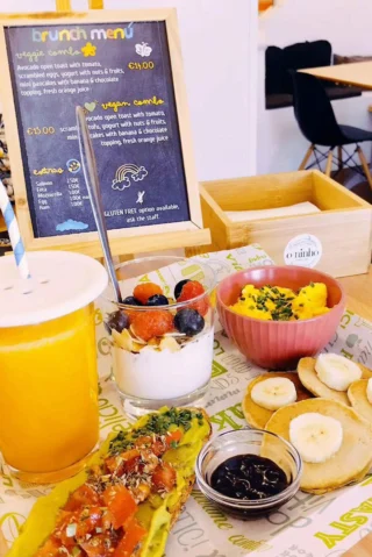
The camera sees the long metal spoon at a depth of 0.71 m.
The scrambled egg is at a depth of 0.80 m.
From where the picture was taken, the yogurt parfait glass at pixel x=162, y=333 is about 0.69 m away.
